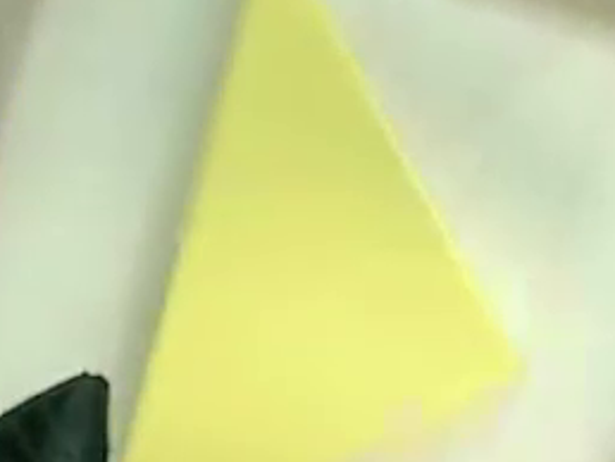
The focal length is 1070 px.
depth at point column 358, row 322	14 centimeters
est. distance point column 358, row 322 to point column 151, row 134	4 centimeters
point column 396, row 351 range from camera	14 centimeters
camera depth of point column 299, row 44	13 centimeters
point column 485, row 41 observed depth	14 centimeters
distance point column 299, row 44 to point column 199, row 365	4 centimeters
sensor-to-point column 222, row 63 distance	14 centimeters
